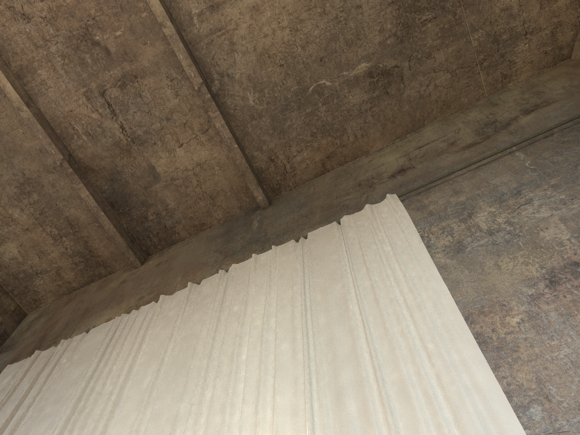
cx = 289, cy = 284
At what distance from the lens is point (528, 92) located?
8.87m

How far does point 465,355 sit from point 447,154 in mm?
5032

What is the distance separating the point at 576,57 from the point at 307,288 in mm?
7023

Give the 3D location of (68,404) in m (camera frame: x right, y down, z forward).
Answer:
(-3.07, 1.66, 6.89)

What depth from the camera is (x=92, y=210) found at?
10384 millimetres

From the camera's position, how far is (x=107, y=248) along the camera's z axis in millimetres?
11231

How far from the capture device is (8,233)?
11043 millimetres

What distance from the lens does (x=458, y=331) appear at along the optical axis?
15.0 feet

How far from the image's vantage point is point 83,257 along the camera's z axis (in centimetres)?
1134

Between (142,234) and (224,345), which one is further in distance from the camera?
(142,234)

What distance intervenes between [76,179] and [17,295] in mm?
3697

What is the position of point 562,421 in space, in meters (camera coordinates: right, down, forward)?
(1.95, 0.98, 3.55)

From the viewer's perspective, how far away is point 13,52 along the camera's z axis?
9212 millimetres

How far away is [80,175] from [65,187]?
0.64 m

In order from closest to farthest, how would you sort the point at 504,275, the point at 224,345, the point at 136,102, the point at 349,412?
the point at 349,412 < the point at 504,275 < the point at 224,345 < the point at 136,102

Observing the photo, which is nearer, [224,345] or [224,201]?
[224,345]

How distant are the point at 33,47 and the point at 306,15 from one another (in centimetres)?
504

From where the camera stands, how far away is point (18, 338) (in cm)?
1085

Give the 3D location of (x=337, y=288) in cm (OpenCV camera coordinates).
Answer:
(59, 4, 612)

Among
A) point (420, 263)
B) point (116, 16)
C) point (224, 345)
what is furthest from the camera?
point (116, 16)

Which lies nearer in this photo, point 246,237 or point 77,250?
point 246,237

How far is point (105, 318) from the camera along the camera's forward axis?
944 cm

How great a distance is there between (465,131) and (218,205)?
5.12 m
